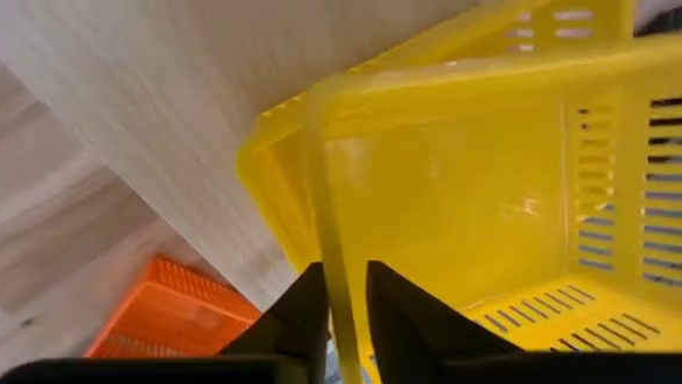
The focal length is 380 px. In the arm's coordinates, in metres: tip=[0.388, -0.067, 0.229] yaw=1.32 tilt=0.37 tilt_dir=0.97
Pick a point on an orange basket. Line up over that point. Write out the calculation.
Orange basket: pixel (180, 317)
Going straight down, the gripper lands at: (224, 106)
Offset right in the picture ≈ -0.066 m
Offset up in the picture ≈ -0.210 m
Picture right, in the arm's axes = (cos(yaw), sin(yaw)) = (cos(1.32), sin(1.32)) = (0.248, 0.969)
Picture up, in the arm's axes = (-sin(yaw), cos(yaw)) = (-0.969, 0.248)
Move = offset right × picture right + offset up × picture up = -0.066 × (0.248, 0.969) + (-0.210) × (-0.969, 0.248) = (0.187, -0.116) m
Goal = tip + move = (0.388, -0.067) + (0.187, -0.116) = (0.575, -0.183) m
Length of the move = √(0.187² + (-0.116)²) = 0.220 m
Lined up already (within 0.02 m)? 0.220 ≥ 0.02, so no
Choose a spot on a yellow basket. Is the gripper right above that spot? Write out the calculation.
Yellow basket: pixel (495, 164)
Going straight down, the gripper lands at: (224, 106)
Offset right in the picture ≈ 0.101 m
Offset up in the picture ≈ 0.003 m
Picture right, in the arm's axes = (cos(yaw), sin(yaw)) = (cos(1.32), sin(1.32)) = (0.248, 0.969)
Picture up, in the arm's axes = (-sin(yaw), cos(yaw)) = (-0.969, 0.248)
Move = offset right × picture right + offset up × picture up = 0.101 × (0.248, 0.969) + 0.003 × (-0.969, 0.248) = (0.022, 0.099) m
Goal = tip + move = (0.388, -0.067) + (0.022, 0.099) = (0.410, 0.032) m
Length of the move = √(0.022² + 0.099²) = 0.101 m
Lined up (within 0.02 m)? 0.101 ≥ 0.02, so no
